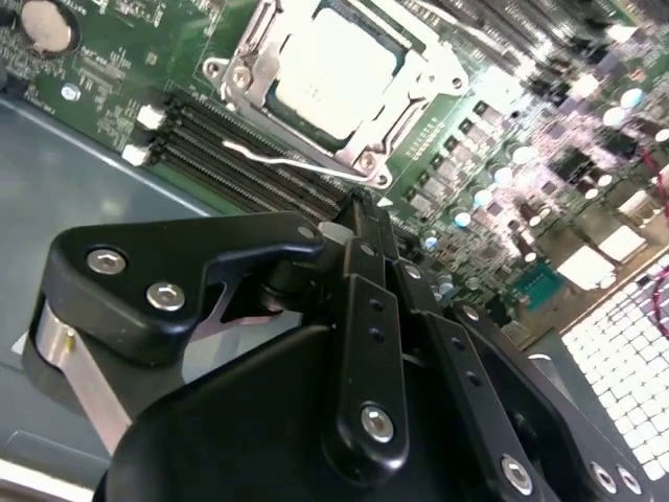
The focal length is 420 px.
Along the viewing direction, how far away is the point at (323,111)?
18.7 cm
Along the viewing direction, how far away is the point at (269,153)?
20.5 cm
Along the viewing direction, how far away is the point at (122,74)?
19.0 cm
Along the viewing direction, how far away is the point at (224,302)?
10.0 cm
Along the viewing direction, how far away is the point at (396,169)?
20.9 cm
